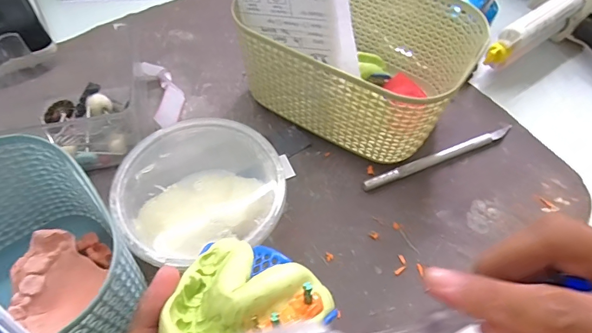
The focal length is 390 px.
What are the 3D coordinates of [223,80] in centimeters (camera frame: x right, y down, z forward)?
(-6.5, -7.7, 35.2)

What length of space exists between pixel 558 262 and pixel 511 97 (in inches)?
9.67

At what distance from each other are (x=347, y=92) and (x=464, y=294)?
0.474 ft

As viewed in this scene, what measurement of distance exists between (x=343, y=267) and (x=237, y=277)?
4.13 inches

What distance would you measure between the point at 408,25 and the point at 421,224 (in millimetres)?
163

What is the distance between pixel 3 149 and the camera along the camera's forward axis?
211 mm

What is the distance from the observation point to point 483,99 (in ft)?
1.13

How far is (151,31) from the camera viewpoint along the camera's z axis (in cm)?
38.4

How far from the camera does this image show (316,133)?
0.31m

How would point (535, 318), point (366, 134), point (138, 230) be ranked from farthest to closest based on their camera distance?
point (366, 134) → point (138, 230) → point (535, 318)

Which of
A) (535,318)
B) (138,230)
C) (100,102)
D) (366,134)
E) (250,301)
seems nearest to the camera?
(535,318)

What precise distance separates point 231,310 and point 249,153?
12.1 centimetres

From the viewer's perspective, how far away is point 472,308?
14.5cm

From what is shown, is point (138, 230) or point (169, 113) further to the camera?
point (169, 113)

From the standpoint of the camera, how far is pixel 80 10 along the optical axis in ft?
1.31

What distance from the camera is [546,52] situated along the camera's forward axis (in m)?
0.39

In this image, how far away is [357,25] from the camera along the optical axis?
34.6 cm

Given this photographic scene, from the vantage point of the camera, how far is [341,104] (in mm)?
263

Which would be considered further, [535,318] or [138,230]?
[138,230]

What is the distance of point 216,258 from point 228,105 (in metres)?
0.18

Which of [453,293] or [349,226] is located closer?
[453,293]

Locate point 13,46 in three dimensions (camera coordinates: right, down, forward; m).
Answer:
(-0.207, -0.088, 0.288)

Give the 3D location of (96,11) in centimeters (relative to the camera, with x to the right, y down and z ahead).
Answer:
(-20.4, -15.9, 40.2)
